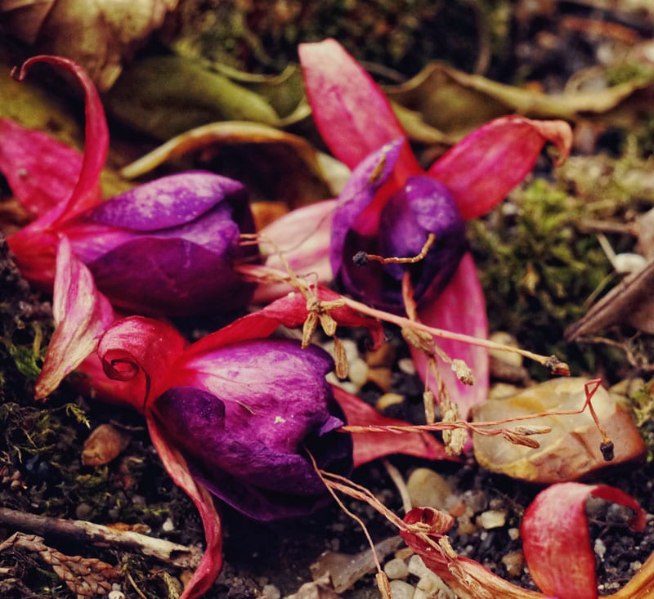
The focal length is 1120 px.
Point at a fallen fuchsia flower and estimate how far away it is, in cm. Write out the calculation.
Position in the image: (414, 203)
Opposite edges: (332, 39), (482, 395)
Span in pixels = √((482 - 332)² + (395 - 39)²) = 386 px
True span ≈ 4.4 cm
Distance = focal length × true span / span in pixels = 1120 × 4.4 / 386 = 12.8 cm
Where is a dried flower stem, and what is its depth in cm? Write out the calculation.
Position in the image: (396, 318)
Opposite edges: (234, 266), (567, 369)
Span in pixels = √((567 - 234)² + (369 - 266)²) = 349 px
True span ≈ 3.5 cm
Distance = focal length × true span / span in pixels = 1120 × 3.5 / 349 = 11.2 cm
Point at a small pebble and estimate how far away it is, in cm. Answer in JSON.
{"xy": [427, 489], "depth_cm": 12.2}
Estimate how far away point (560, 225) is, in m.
0.142
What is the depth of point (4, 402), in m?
0.115
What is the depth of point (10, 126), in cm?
12.5
